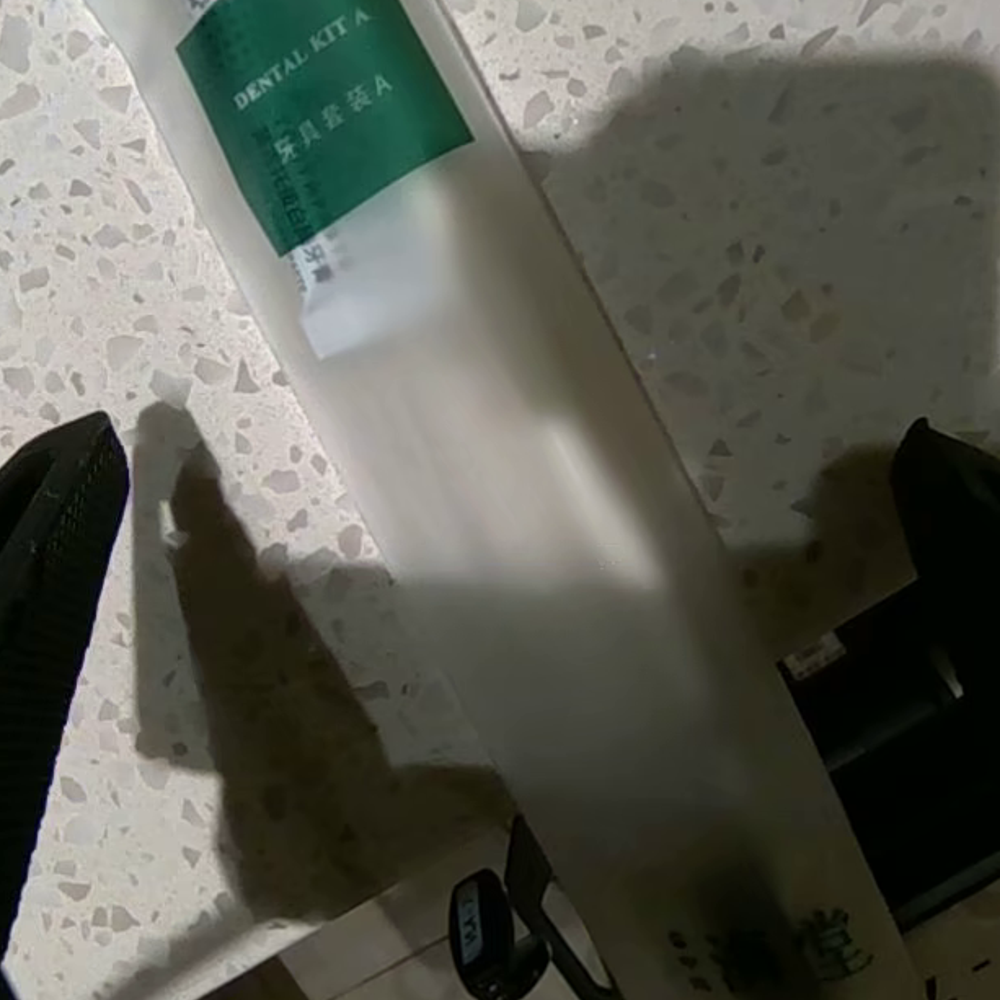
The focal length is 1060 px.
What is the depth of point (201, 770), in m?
0.149
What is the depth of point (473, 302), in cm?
11.9
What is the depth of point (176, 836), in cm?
15.1
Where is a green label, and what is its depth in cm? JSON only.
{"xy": [320, 87], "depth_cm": 11.8}
